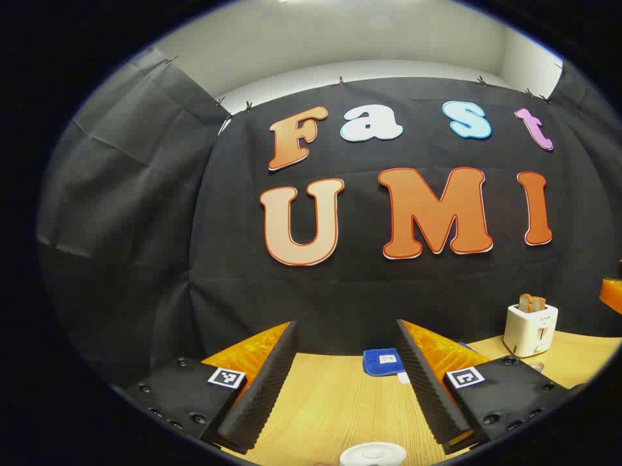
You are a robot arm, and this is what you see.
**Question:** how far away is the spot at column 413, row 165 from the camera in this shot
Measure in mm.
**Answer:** 610 millimeters

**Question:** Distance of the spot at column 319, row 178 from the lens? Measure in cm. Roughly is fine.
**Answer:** 72 centimeters

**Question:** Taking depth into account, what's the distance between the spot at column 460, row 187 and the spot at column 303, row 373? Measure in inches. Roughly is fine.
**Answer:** 33 inches

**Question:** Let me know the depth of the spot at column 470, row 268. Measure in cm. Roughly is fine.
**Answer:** 47 centimeters

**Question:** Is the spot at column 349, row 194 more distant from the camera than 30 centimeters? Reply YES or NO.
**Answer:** YES

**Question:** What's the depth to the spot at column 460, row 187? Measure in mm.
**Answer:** 507 millimeters

